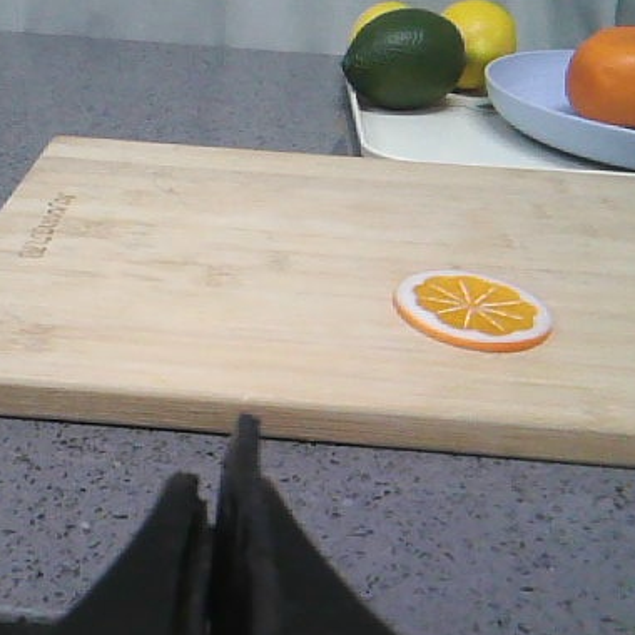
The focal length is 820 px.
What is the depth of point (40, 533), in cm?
23.0
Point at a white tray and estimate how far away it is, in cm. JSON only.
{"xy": [462, 131], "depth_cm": 56.3}
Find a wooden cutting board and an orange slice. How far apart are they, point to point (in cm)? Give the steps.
Wooden cutting board: pixel (152, 284), depth ≈ 32.4 cm
Orange slice: pixel (477, 311), depth ≈ 31.1 cm
Offset in the image plane ≈ 12.5 cm
Depth offset = 32.4 - 31.1 = 1.3 cm
Distance = sqrt(offset in the image plane^2 + depth offset^2) = sqrt(12.5^2 + 1.3^2) = 12.6 cm
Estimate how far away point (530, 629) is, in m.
0.212
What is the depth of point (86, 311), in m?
0.304
